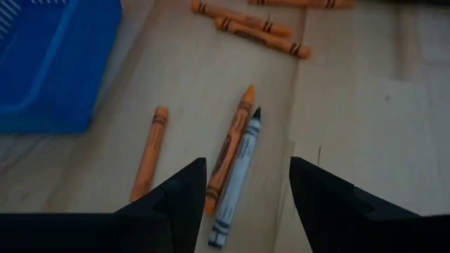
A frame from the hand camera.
Question: how much left or right till im lined up with the blue basket at (x=49, y=64)
No need to be exact.
Answer: Left: 0.10 m.

Question: How far in the gripper's pointing direction does the blue basket at (x=49, y=64) lie beyond the fingertips? No need to be exact.
Answer: 0.02 m.

